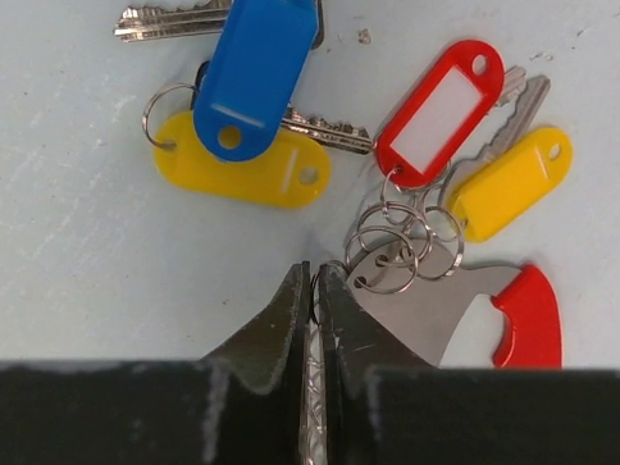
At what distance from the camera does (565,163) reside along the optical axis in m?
0.16

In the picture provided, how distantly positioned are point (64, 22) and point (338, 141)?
7.5 cm

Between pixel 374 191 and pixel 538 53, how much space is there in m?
0.07

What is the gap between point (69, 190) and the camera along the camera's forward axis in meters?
0.13

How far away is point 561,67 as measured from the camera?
0.506 feet

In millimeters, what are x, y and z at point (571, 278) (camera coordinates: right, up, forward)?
(98, -17, 184)

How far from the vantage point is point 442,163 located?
0.502 feet

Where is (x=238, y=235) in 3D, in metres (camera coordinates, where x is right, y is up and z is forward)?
(-0.021, -0.001, 0.147)

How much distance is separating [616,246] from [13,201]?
0.655ft

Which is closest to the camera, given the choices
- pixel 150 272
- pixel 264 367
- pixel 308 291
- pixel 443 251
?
pixel 264 367

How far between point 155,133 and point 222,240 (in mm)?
35

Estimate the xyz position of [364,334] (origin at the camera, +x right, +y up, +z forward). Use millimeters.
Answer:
(10, -19, 92)

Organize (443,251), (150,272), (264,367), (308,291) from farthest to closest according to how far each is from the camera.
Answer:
(443,251) > (150,272) > (308,291) > (264,367)

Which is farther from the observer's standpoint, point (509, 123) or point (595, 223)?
point (595, 223)

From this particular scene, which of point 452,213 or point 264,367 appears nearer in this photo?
point 264,367

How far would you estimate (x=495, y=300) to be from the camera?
0.18 m

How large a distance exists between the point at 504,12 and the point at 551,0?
16 millimetres

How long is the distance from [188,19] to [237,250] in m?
0.06

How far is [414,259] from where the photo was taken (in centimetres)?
16.4

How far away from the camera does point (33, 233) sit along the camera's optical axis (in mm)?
133

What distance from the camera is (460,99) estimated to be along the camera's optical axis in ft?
0.49

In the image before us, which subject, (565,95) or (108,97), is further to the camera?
(565,95)

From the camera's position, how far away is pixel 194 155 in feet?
0.43
